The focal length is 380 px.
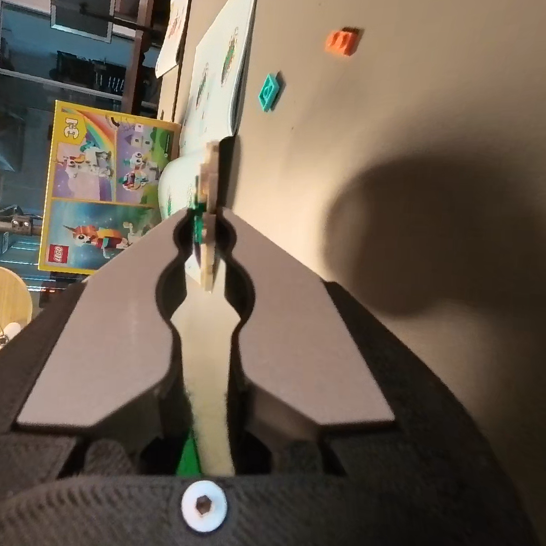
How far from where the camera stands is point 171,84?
0.532 meters

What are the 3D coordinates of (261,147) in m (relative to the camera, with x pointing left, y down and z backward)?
(0.010, -0.078, -0.228)

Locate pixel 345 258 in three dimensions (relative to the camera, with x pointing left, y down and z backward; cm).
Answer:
(-2.6, -0.6, -15.1)

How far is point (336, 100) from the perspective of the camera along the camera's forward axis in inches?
6.45

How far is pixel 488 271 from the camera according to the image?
4.08 inches

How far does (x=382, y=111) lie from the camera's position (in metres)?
0.139

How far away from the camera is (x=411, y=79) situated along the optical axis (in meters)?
0.129

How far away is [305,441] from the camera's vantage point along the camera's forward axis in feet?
0.219

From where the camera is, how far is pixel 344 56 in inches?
6.35

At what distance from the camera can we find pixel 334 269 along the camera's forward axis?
0.156 meters

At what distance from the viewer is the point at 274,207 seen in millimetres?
205

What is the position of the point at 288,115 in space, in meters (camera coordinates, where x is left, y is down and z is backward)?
(-0.006, -0.085, -0.199)
